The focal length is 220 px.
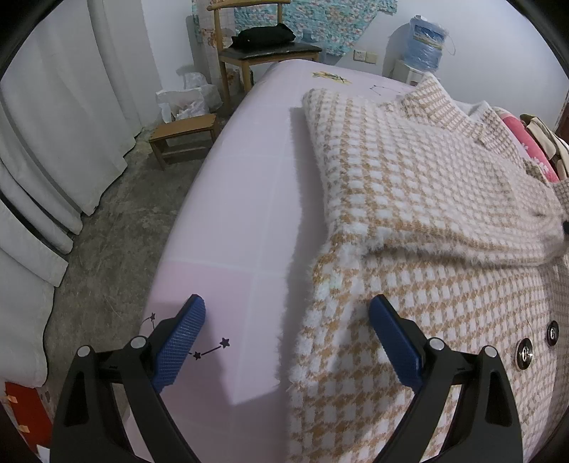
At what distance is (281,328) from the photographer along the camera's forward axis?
0.11 metres

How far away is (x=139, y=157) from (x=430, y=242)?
1.22 m

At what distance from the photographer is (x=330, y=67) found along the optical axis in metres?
0.31

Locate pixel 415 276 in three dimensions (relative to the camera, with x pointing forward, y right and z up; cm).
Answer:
(11.2, 7.8, -2.2)

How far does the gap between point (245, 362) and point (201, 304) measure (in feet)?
0.12

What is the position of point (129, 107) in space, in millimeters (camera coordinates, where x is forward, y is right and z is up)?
(846, -888, 755)

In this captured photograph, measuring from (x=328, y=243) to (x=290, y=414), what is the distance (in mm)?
89

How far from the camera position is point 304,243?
5.10 inches

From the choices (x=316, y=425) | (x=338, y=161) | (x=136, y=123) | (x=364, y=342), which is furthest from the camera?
(x=136, y=123)

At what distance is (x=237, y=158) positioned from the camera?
6.65 inches

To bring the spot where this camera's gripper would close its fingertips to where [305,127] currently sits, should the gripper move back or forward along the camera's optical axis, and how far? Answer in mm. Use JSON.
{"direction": "forward", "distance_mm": 60}

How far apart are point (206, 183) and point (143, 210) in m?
0.76

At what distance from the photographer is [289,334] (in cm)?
10.4

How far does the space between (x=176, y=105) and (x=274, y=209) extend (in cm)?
115.6

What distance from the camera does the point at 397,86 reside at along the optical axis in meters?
0.29

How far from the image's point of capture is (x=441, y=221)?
0.338ft

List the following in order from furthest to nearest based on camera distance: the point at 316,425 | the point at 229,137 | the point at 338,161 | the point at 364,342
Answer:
the point at 229,137
the point at 338,161
the point at 364,342
the point at 316,425

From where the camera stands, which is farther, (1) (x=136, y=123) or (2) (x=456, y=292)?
(1) (x=136, y=123)

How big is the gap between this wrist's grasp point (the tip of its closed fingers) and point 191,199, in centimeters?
9.8

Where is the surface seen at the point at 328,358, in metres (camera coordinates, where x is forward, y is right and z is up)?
(0.089, 0.021, -0.055)

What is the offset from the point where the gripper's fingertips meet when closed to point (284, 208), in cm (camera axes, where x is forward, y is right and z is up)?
(1.2, 0.0, 5.5)

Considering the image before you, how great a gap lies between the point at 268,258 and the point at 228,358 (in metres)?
0.06

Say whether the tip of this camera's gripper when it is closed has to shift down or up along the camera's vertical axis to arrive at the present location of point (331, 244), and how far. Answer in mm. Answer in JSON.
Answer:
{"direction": "up", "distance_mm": 33}

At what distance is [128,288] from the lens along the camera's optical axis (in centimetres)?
57.7

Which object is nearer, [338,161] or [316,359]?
[316,359]

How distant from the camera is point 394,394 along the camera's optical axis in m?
0.08

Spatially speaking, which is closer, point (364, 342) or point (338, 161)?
point (364, 342)
